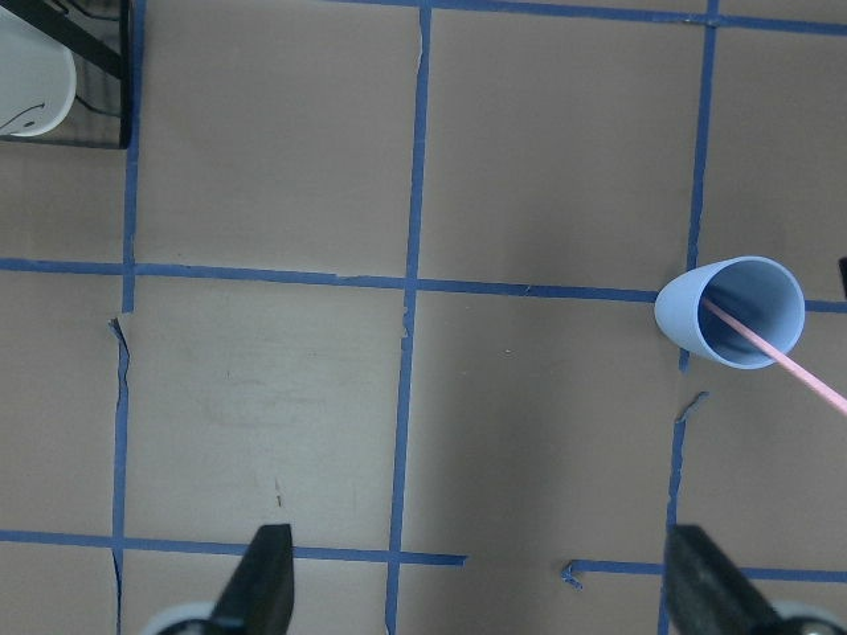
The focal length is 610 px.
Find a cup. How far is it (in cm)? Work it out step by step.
Position in the image: (751, 287)
Edges: (655, 312), (803, 312)
Apparent size = 803 - 655 = 148 px
Actual size: about 10.7 cm
Distance = focal length * actual size / apparent size = 610 * 10.7 / 148 = 44.1 cm
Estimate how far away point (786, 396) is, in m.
0.535
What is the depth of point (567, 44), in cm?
52.0
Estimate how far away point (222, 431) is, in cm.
53.1
